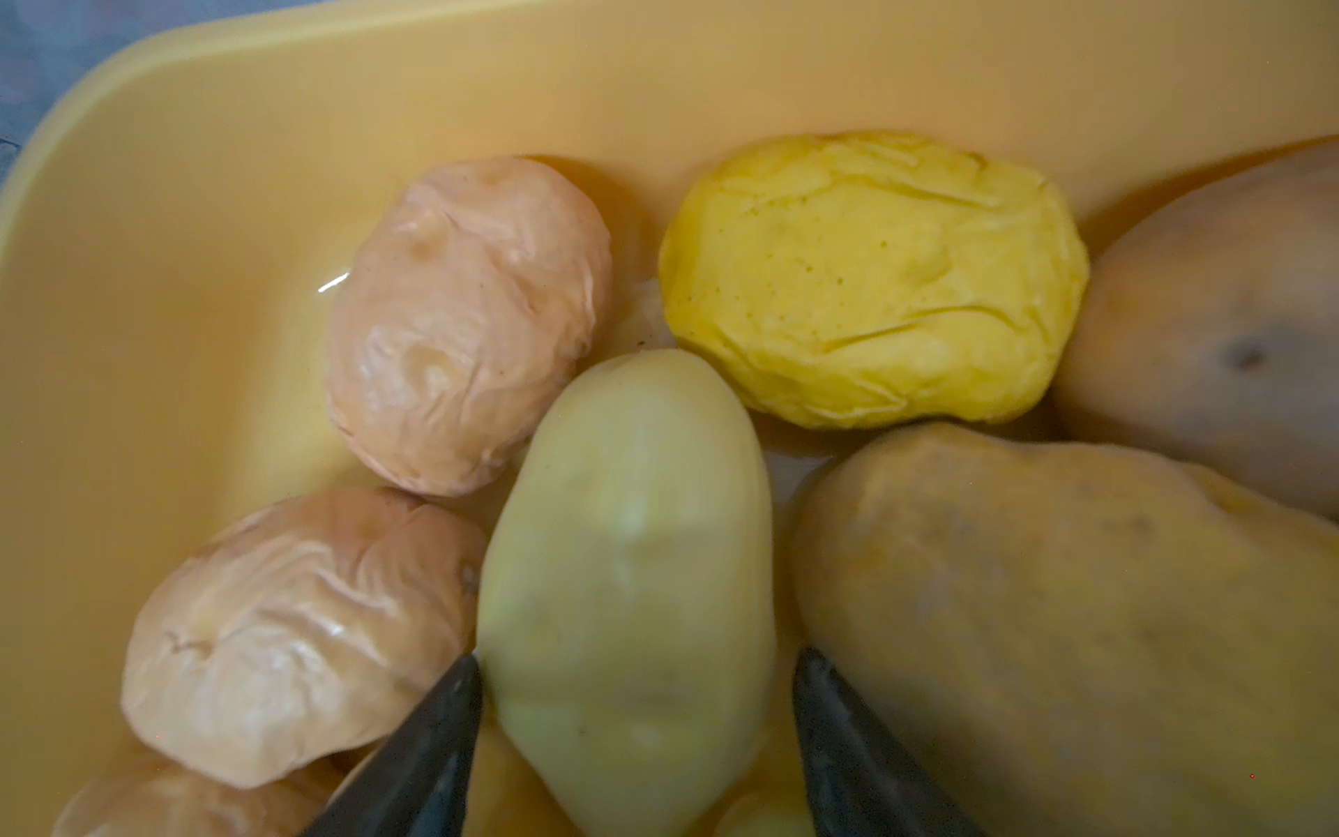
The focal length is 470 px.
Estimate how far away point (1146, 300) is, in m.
0.088
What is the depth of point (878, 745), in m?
0.068
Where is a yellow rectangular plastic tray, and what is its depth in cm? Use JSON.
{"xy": [144, 291], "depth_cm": 12.0}
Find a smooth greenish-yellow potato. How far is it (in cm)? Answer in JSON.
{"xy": [622, 507], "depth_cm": 8.1}
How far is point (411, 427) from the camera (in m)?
0.104
